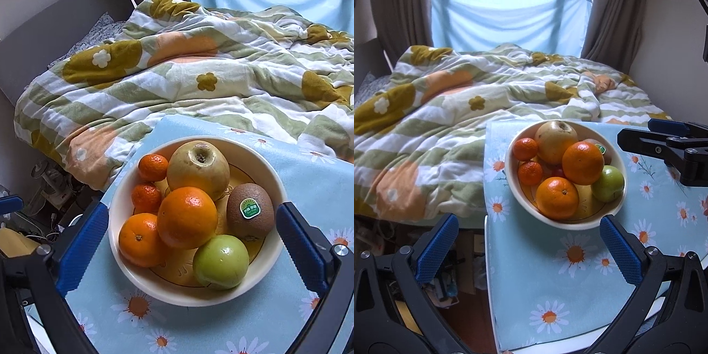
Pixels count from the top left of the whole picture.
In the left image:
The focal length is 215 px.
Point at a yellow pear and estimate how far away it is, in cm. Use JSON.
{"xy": [198, 167], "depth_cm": 21.2}
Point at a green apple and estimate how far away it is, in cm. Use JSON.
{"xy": [221, 261], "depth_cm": 16.0}
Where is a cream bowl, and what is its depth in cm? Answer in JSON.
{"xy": [277, 183], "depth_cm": 21.5}
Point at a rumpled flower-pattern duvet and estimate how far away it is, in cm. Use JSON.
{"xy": [225, 75], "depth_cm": 63.1}
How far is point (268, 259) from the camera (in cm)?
17.1
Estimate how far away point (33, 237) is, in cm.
91.3
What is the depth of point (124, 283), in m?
0.21
